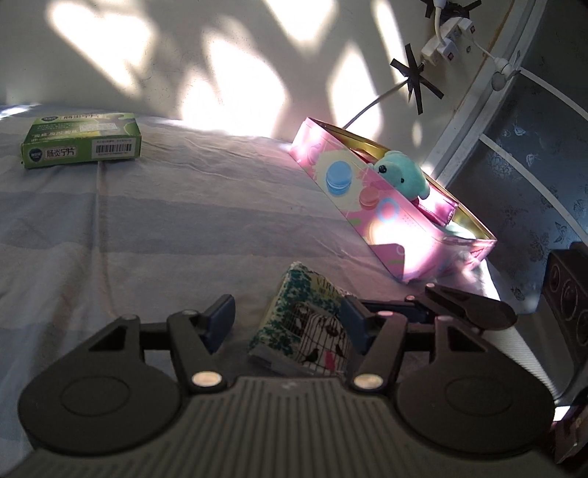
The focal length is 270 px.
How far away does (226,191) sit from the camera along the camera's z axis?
0.27 m

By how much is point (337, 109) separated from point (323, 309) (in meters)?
0.46

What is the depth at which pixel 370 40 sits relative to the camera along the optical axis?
0.40m

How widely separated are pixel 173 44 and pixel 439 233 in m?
0.42

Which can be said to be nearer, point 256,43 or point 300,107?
point 256,43

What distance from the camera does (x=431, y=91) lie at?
546mm

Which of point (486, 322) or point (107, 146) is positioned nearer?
point (486, 322)

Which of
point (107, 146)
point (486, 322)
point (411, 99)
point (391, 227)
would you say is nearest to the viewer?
point (486, 322)

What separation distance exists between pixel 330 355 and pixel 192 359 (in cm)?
9.4

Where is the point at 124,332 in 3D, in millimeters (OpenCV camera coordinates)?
(-56, 33, 78)

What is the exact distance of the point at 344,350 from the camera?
0.15 metres

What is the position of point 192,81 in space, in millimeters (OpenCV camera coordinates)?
(-146, -237, 353)

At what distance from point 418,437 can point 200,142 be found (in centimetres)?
36.8

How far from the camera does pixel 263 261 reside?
0.21m

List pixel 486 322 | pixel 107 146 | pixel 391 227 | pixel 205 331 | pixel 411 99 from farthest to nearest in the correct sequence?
pixel 411 99 > pixel 391 227 > pixel 107 146 > pixel 486 322 > pixel 205 331

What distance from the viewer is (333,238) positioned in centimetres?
28.3

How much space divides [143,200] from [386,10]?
52.4 centimetres

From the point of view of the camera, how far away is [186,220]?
208 mm

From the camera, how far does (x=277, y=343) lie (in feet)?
0.43

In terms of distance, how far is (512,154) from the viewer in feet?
1.78

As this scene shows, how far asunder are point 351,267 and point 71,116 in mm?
332

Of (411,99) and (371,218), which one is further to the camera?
(411,99)

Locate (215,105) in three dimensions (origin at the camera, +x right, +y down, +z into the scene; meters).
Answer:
(-0.118, -0.213, 0.401)
